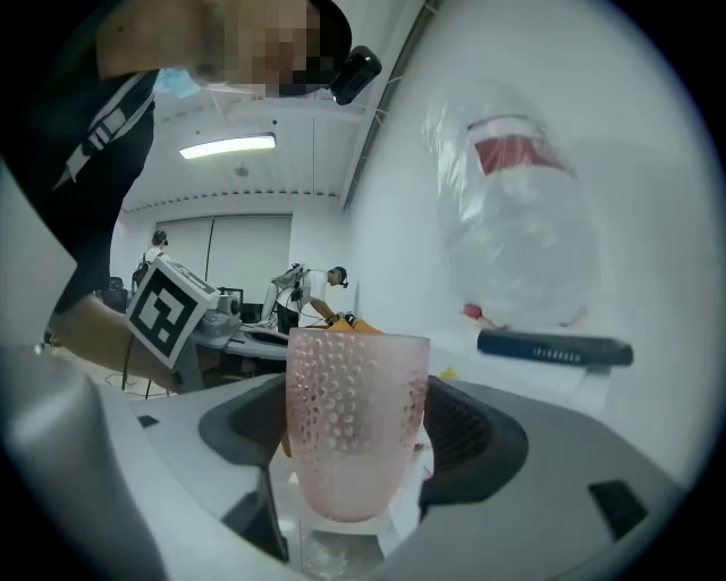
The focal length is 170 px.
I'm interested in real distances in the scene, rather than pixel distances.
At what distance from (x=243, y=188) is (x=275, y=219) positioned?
863mm

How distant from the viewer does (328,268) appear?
304.7 centimetres

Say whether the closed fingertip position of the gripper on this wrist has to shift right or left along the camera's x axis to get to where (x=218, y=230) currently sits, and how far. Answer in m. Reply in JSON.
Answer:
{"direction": "left", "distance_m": 2.970}

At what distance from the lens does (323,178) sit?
8.325 feet

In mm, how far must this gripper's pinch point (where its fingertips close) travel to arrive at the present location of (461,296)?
607

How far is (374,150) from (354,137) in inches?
15.97

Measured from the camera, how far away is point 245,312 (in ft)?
9.416

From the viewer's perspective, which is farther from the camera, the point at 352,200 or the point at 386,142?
the point at 352,200

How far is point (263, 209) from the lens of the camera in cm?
290.8

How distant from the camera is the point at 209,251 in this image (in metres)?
2.744

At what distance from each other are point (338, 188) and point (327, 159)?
0.737m

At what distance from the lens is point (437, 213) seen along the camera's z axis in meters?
0.715

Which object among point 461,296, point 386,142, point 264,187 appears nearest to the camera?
point 461,296

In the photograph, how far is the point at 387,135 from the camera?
1279 mm

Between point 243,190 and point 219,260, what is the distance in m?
1.447

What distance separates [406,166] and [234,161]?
2592 millimetres

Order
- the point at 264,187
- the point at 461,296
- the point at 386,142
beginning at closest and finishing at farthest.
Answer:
1. the point at 461,296
2. the point at 386,142
3. the point at 264,187

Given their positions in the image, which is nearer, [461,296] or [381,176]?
[461,296]

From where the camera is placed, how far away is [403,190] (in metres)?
1.042

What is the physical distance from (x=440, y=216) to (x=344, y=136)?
6.532 ft

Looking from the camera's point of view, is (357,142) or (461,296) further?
(357,142)

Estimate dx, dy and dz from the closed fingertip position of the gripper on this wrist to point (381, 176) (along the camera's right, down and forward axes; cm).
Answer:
(19.8, -114.4, 134.7)

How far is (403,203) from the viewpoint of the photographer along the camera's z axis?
3.462 feet

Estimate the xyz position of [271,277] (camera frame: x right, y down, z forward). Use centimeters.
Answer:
(-172.7, -24.2, 304.0)

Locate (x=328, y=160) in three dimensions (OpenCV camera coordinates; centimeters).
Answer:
(-49.1, -190.3, 212.7)

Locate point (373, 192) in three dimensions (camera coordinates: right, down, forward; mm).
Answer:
(128, -1052, 1685)
